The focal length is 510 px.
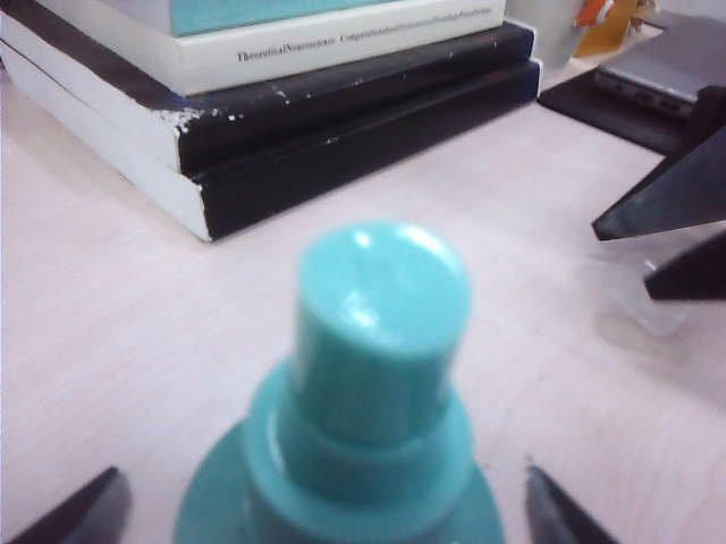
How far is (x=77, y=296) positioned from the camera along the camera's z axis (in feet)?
0.602

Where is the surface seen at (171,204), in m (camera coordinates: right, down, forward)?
(-0.086, -0.029, 0.221)

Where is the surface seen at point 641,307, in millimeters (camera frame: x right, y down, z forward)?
(115, 15, 222)

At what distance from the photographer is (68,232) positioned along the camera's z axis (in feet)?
0.682

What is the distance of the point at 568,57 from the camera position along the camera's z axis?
432 mm

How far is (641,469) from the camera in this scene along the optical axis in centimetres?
16.2

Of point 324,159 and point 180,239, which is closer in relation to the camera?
point 180,239

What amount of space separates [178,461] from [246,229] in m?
0.109

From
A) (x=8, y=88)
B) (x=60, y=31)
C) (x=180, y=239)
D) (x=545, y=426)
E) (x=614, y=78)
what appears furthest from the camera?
(x=614, y=78)

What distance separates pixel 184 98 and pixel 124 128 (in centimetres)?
3.2

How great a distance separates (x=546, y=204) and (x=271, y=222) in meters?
0.145

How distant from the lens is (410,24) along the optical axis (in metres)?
0.296

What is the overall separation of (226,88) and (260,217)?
57 mm

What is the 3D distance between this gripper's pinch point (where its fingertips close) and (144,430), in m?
0.078

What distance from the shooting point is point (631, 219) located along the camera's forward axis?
9.09 inches

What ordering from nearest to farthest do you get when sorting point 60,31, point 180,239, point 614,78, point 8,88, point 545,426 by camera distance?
point 545,426 → point 180,239 → point 60,31 → point 8,88 → point 614,78

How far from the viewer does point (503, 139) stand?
32.8cm

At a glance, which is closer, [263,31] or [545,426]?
[545,426]

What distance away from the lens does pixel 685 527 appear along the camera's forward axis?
14.9 cm

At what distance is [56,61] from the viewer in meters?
0.238

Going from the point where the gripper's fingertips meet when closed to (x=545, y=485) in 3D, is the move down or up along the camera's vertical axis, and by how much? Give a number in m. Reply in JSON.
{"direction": "down", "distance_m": 0.025}

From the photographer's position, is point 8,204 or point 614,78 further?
point 614,78

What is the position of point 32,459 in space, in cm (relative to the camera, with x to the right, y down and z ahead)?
(-9.1, 5.0, 13.7)

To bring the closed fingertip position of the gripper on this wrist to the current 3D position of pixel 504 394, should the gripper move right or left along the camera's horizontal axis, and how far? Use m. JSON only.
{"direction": "right", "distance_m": 0.054}

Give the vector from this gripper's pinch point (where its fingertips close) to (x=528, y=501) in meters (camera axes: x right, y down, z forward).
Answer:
(0.054, 0.028, 0.054)

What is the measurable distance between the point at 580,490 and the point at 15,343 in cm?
18.1
